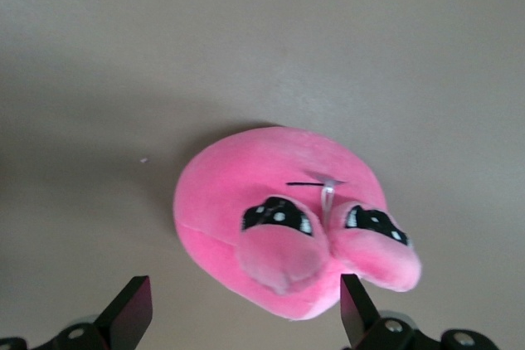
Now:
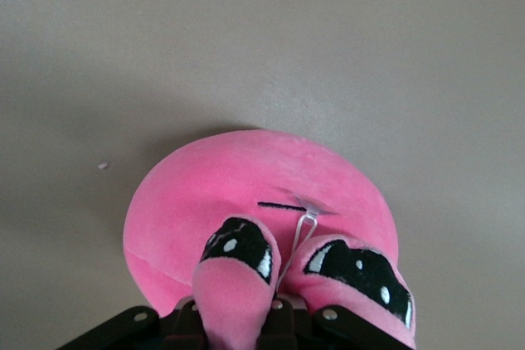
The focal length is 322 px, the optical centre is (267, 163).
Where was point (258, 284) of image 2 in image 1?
moved
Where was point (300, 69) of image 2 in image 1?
[301, 72]
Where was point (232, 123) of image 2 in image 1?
[247, 120]
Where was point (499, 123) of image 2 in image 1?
[472, 109]
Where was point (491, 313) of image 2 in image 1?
[471, 270]
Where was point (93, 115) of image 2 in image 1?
[134, 120]
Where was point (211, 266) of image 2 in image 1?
moved
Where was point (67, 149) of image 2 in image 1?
[115, 148]
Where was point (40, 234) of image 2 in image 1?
[97, 217]
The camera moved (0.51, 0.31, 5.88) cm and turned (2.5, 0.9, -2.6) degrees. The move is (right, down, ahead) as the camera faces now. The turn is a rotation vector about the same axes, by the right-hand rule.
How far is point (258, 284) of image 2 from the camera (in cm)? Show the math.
Match in image 1: it moved, so can't triangulate
Depth ≈ 11.3 cm
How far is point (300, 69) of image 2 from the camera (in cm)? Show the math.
Match in image 1: (301, 72)
Lens distortion: small
With the camera's turn undone = (301, 72) rotated by (-2.5, -0.9, 2.6) degrees = (299, 89)
Shift in y = 89 - 69 = 20 px
Pixels from centre = 89 - 163 = -74 px
Depth = (focal length * move down - pixels from centre * move ahead) / shift = (322 * 0.31 - (-74) * 5.88) / 20 = (99.82 - (-435.12)) / 20 = 534.94 / 20 = 26.7 cm
